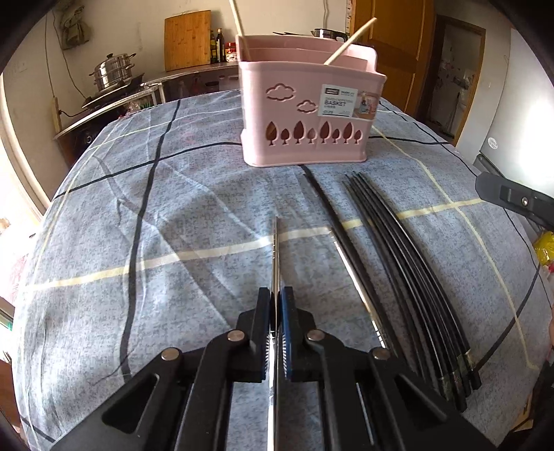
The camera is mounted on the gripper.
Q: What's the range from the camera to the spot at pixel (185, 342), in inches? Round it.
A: 4 inches
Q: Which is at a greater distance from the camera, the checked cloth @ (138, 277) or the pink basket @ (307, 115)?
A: The pink basket
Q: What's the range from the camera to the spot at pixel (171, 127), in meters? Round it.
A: 0.29 meters
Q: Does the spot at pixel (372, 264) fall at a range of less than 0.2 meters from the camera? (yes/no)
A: Yes
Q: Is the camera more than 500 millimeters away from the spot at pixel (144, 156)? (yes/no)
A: No
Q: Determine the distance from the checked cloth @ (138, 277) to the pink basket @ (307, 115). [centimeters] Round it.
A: 20 centimeters
